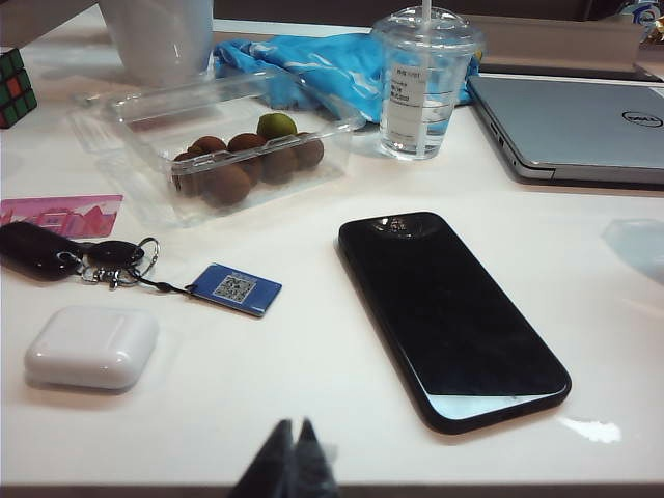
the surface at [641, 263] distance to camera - 33.9cm
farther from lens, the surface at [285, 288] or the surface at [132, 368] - the surface at [285, 288]
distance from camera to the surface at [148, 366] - 24.9cm
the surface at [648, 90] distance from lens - 57.6cm
